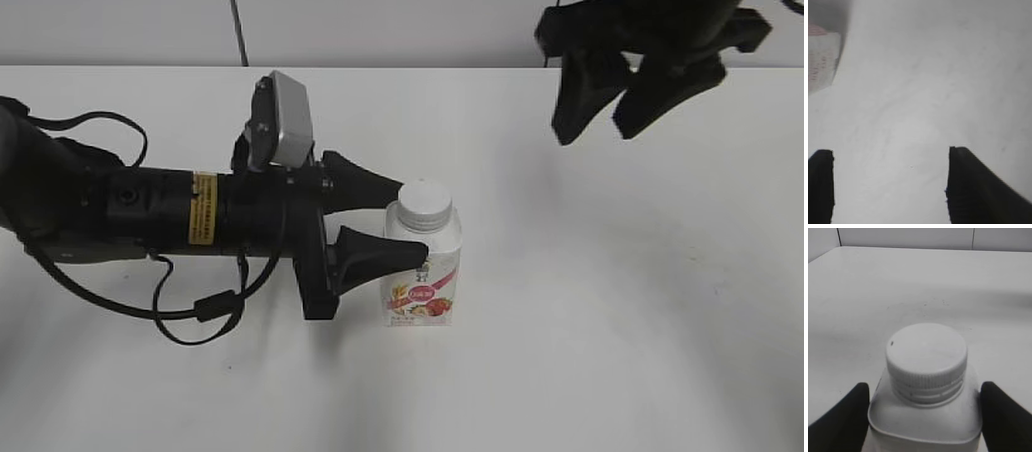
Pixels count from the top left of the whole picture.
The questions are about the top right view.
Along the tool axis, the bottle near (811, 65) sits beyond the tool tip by 0.134 meters.
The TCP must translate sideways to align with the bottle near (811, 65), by 0.057 meters left.
